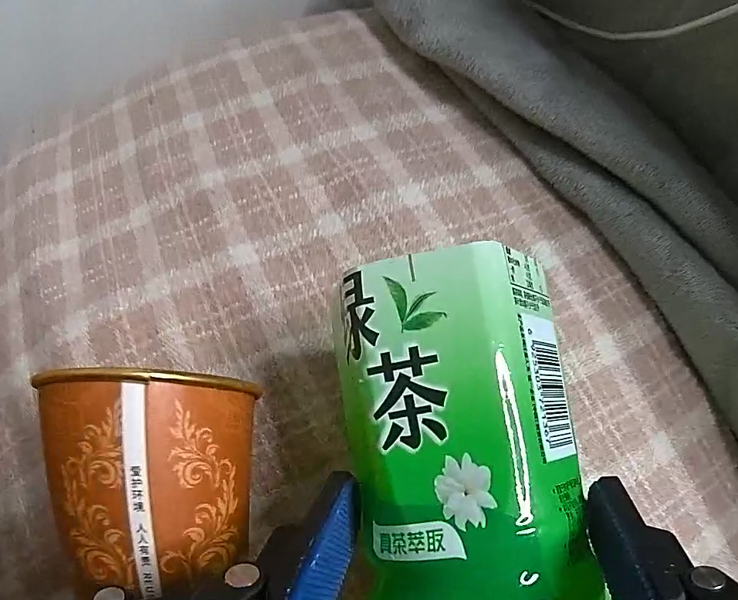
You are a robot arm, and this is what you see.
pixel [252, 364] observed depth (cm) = 16.9
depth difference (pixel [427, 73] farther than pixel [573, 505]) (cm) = 14.7
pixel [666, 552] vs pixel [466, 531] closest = pixel [666, 552]
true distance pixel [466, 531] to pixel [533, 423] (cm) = 2.8
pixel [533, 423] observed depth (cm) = 9.7
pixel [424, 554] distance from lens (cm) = 9.0
